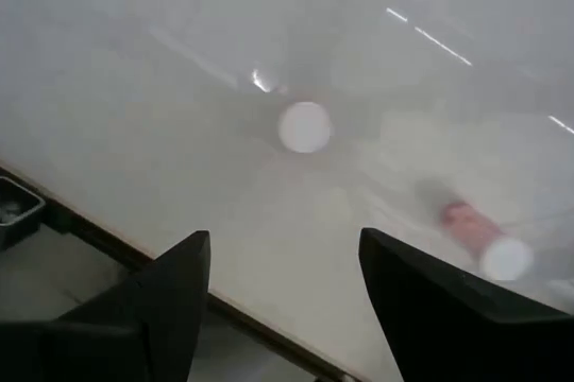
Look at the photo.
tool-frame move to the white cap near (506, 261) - right: 126 mm, down: 48 mm and forward: 69 mm
